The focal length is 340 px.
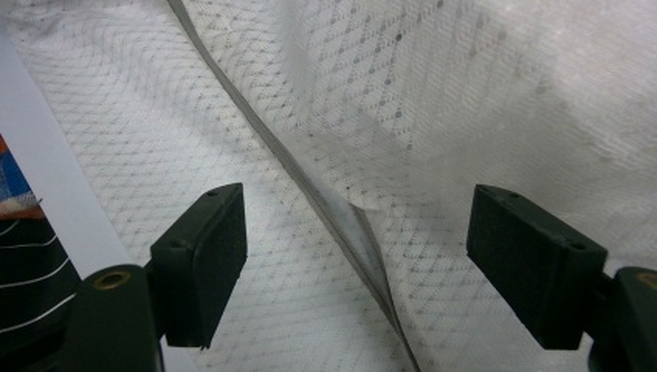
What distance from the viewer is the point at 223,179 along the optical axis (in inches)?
6.41

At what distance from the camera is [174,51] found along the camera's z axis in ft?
0.566

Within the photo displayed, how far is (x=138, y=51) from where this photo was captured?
17.4 centimetres

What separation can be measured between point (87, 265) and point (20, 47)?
0.125 metres

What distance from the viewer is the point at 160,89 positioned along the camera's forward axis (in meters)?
0.171

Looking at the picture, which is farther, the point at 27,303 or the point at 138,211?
the point at 27,303

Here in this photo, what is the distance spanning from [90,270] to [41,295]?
0.269ft

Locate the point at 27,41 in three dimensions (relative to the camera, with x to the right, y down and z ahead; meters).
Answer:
(-0.162, -0.078, 0.180)

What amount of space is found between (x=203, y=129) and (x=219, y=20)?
2.19 inches

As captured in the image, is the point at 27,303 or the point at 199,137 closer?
the point at 199,137

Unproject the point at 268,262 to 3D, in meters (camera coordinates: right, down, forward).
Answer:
(-0.027, 0.036, 0.156)

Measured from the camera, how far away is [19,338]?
0.188m

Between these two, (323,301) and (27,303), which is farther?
(27,303)

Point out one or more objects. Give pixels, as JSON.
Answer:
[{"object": "zipper tape", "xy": [310, 186]}]

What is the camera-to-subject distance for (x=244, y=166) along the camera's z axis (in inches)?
6.44

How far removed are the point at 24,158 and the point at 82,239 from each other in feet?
0.177

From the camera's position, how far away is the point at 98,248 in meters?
0.160

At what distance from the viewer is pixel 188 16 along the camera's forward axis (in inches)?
6.79
